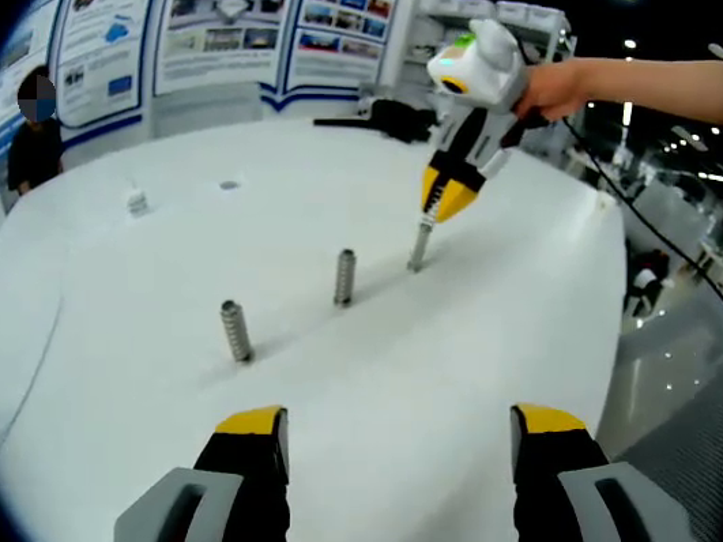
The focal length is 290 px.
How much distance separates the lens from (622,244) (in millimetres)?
569

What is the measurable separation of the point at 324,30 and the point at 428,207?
7.664 ft

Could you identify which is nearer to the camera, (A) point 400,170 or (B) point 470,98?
(B) point 470,98

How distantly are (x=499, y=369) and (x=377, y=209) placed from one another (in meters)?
0.297

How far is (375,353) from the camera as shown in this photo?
0.754ft

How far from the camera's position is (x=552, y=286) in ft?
1.121

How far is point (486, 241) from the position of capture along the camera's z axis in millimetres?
411

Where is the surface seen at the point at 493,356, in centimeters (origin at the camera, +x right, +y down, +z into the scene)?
(12.0, 7.9, 23.9)

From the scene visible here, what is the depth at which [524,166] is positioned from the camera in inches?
40.00

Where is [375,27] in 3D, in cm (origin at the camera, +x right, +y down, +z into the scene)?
(4.2, -214.6, 188.5)

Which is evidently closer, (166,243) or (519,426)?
(519,426)

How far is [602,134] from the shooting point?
122.85 inches

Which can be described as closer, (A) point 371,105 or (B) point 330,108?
(A) point 371,105

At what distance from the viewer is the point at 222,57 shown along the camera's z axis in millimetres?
1406

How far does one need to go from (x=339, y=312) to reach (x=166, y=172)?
1.674 ft

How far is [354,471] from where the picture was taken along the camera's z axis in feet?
0.497

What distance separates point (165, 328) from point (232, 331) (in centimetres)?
9.5

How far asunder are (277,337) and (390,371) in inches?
3.80

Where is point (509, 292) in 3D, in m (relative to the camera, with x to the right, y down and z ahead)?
(0.180, 0.026, 0.319)

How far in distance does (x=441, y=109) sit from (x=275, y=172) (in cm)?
227.2

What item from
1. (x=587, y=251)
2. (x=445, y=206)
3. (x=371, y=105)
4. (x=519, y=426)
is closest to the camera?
(x=519, y=426)

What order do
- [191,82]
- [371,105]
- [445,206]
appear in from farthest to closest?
[191,82] → [371,105] → [445,206]

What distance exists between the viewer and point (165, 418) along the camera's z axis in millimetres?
152
